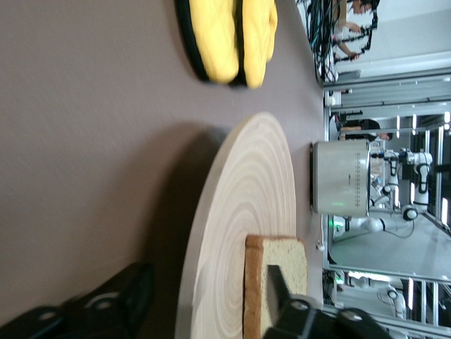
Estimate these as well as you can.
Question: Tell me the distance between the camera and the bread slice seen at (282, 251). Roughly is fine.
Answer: The bread slice seen at (282, 251) sits 0.29 m from the camera.

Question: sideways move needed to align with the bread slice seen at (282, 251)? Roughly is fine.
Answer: Lining my fingers up with the bread slice seen at (282, 251) takes a sideways move of 0.07 m right.

